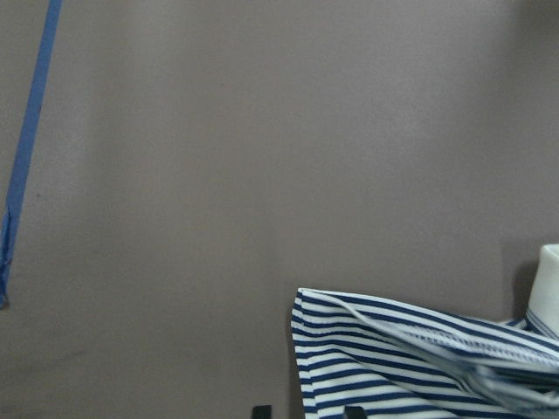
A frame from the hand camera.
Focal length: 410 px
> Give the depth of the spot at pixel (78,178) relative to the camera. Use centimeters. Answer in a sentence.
The spot at pixel (78,178) is at a depth of 24.5 cm.
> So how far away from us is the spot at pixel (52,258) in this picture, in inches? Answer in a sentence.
The distance from the camera to the spot at pixel (52,258) is 8.9 in.
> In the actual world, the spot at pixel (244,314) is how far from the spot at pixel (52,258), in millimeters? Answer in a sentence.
A string stretched from the spot at pixel (244,314) to the spot at pixel (52,258) would measure 112 mm.
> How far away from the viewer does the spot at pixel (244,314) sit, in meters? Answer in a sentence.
The spot at pixel (244,314) appears at a camera distance of 0.217 m.
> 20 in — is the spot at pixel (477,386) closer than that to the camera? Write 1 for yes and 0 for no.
1
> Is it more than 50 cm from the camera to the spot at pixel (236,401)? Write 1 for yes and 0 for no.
0
